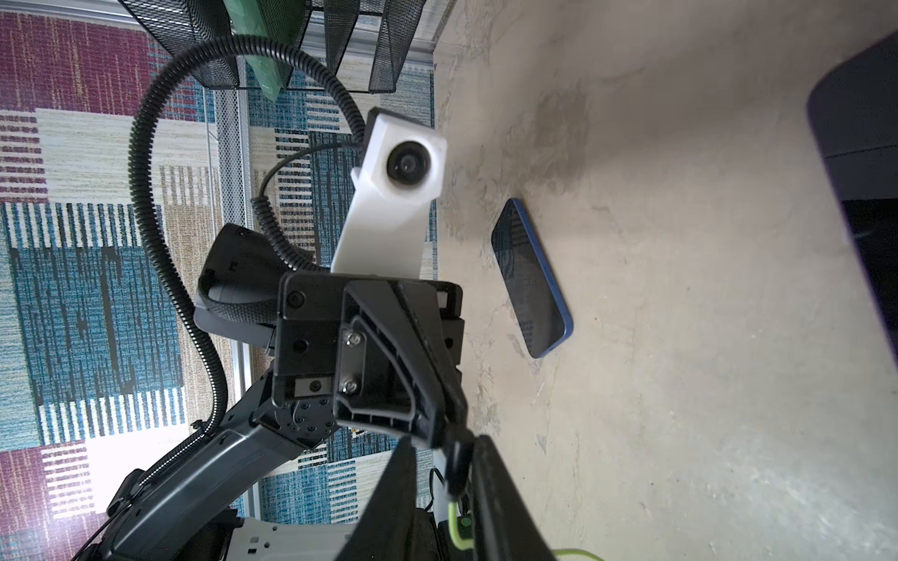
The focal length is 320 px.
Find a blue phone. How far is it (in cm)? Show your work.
Location: (530, 281)
Edge pixels: (504, 204), (554, 347)
Apparent size = √((554 − 504)² + (347 − 204)²) = 151 px
Real size ≈ 15.4 cm
Depth = focal length × real size ÷ apparent size = 320 × 15.4 ÷ 151 = 32.6 cm
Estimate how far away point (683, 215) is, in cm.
17.6
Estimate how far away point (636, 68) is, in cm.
19.8
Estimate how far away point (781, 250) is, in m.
0.137
